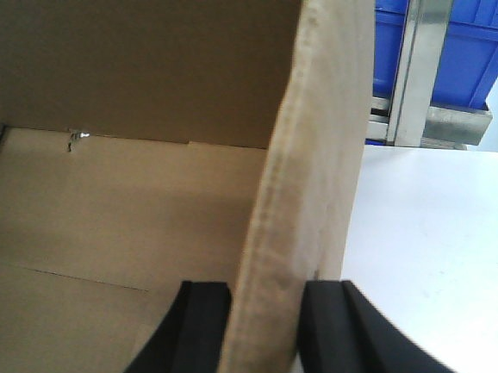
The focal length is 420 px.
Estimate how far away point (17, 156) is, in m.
0.413
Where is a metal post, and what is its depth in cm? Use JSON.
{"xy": [427, 16], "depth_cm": 67.6}
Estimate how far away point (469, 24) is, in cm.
71.7
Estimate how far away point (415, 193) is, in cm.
70.8
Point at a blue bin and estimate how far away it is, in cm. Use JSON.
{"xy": [475, 53], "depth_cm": 75.4}
